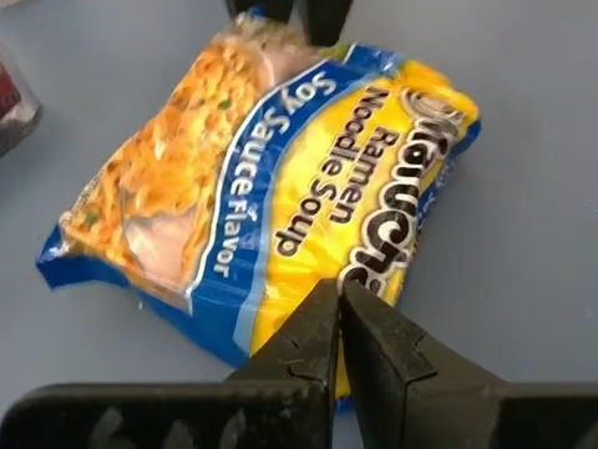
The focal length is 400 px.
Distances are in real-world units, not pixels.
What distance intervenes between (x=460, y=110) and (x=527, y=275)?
0.159 ft

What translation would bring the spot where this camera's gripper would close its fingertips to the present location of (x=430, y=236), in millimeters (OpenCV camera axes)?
(27, -17, 6)

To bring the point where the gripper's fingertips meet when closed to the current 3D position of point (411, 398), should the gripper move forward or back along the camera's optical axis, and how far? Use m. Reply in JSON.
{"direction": "back", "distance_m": 0.053}

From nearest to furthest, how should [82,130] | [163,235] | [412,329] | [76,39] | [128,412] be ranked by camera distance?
[128,412] < [412,329] < [163,235] < [82,130] < [76,39]

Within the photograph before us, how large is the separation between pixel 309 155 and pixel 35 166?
12.7cm

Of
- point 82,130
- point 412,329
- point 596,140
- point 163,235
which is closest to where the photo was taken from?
point 412,329

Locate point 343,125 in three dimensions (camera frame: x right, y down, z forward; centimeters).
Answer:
(1.2, -2.7, 11.0)

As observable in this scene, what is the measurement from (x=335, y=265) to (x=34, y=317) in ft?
0.319

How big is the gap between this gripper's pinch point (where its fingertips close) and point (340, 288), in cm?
1.1

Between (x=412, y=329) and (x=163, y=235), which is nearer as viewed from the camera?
(x=412, y=329)

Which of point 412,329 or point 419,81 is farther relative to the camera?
point 419,81

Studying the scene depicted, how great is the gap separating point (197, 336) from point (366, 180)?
0.058 meters

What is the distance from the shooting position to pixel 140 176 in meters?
0.113

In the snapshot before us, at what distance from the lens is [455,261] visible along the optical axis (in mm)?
110

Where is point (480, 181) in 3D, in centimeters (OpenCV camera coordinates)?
(5.6, -1.3, 12.3)

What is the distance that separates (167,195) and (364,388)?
69mm

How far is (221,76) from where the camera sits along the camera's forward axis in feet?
0.401

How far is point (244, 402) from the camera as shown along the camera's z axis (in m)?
0.035

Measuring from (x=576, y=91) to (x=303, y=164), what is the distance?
103mm

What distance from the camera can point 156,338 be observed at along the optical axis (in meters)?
0.114

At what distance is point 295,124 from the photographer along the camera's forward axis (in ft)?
0.362

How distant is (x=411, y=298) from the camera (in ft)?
0.350

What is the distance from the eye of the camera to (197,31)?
0.664ft

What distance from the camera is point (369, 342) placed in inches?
2.99

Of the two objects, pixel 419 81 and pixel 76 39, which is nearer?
pixel 419 81

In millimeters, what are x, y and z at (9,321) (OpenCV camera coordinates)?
(-90, 30, 125)

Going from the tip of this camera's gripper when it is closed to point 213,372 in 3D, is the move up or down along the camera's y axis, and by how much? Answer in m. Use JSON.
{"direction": "down", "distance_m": 0.019}
